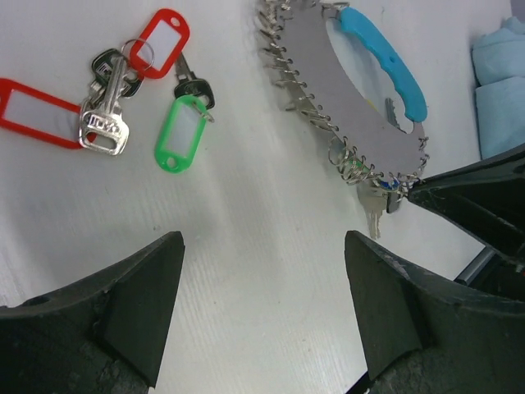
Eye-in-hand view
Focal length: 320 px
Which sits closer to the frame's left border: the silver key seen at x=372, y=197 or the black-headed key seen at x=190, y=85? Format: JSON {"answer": "the black-headed key"}
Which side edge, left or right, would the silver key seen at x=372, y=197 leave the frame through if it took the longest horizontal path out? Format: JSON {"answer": "left"}
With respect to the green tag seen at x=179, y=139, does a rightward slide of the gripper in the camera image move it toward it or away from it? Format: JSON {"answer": "away from it"}
